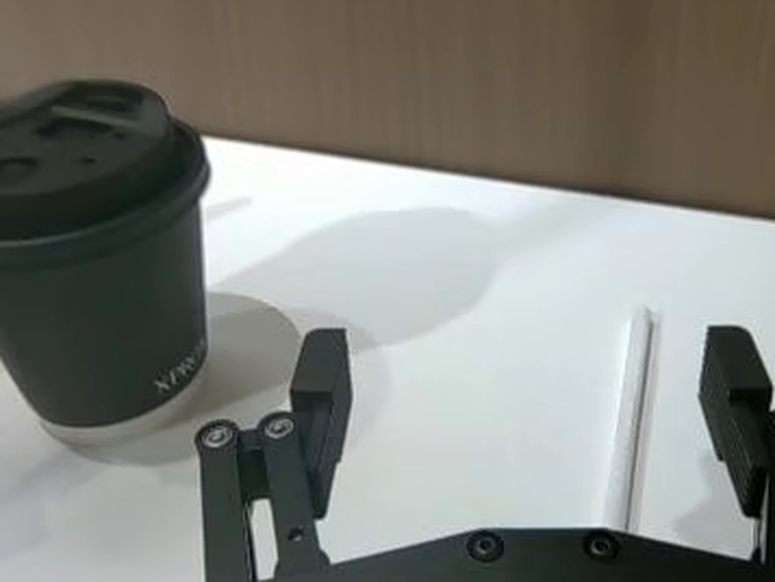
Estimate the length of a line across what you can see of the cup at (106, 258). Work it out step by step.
True span ~ 11.8 cm
Opposite edges: (3, 107), (196, 391)
Span in the image = sqrt((196 - 3)**2 + (391 - 107)**2) = 343 px
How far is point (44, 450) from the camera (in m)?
0.29
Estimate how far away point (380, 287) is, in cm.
37.7
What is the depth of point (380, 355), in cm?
33.9
